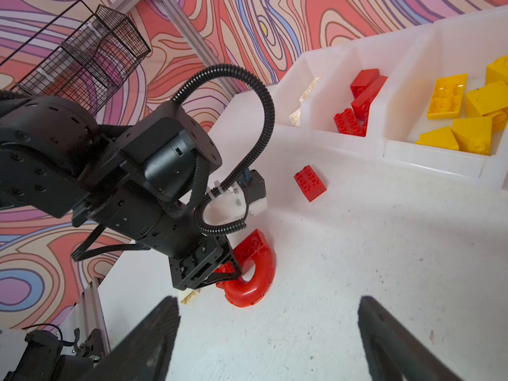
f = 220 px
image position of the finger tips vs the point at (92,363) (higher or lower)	higher
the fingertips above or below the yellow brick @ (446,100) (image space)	below
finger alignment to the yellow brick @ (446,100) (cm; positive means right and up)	22, 5
